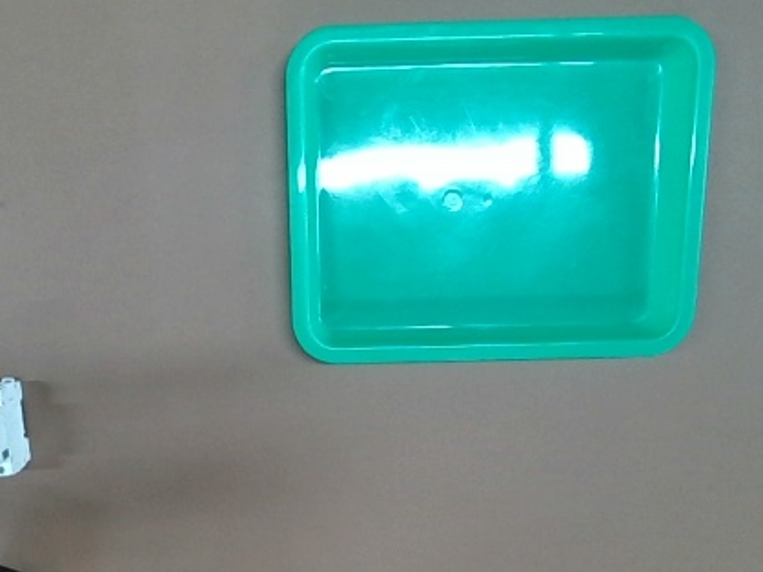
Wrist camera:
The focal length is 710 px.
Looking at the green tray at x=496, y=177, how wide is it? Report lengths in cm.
33.1 cm
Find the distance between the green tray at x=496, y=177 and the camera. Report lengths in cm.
58.5 cm
